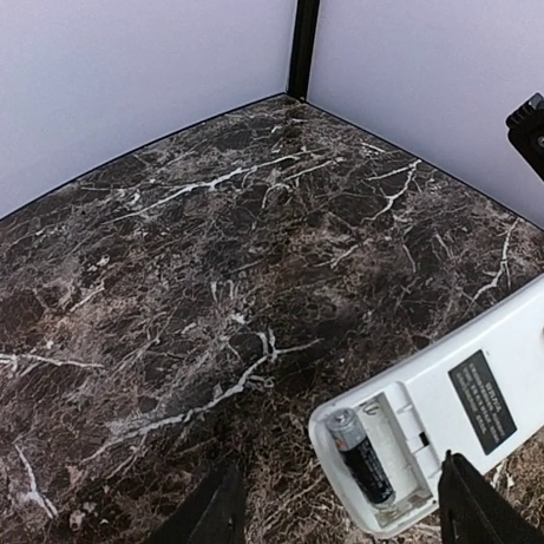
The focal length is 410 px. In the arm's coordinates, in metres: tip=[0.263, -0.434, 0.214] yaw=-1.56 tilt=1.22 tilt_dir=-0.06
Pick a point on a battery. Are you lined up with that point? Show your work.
Battery: at (345, 426)
Where the gripper would land, going straight down: below the picture
Offset right in the picture ≈ 0.003 m
Offset up in the picture ≈ 0.021 m
Picture right, in the arm's axes = (cos(yaw), sin(yaw)) = (cos(-1.56), sin(-1.56)) = (0.011, -1.000)
Picture up, in the arm's axes = (-sin(yaw), cos(yaw)) = (1.000, 0.011)
Move = offset right × picture right + offset up × picture up = 0.003 × (0.011, -1.000) + 0.021 × (1.000, 0.011) = (0.021, -0.003) m
Target = tip + move = (0.263, -0.434) + (0.021, -0.003) = (0.284, -0.437) m
Distance to move = √(0.021² + (-0.003)²) = 0.021 m
Lined up (within 0.02 m)? 0.021 ≥ 0.02, so no
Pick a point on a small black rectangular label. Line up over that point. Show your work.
Small black rectangular label: at (476, 385)
Where the gripper would land, going straight down: below the picture
Offset right in the picture ≈ 0.051 m
Offset up in the picture ≈ 0.037 m
Picture right, in the arm's axes = (cos(yaw), sin(yaw)) = (cos(-1.56), sin(-1.56)) = (0.011, -1.000)
Picture up, in the arm's axes = (-sin(yaw), cos(yaw)) = (1.000, 0.011)
Move = offset right × picture right + offset up × picture up = 0.051 × (0.011, -1.000) + 0.037 × (1.000, 0.011) = (0.038, -0.051) m
Target = tip + move = (0.263, -0.434) + (0.038, -0.051) = (0.301, -0.485) m
Distance to move = √(0.038² + (-0.051)²) = 0.064 m
Lined up before moving (within 0.02 m)? 0.064 ≥ 0.02, so no
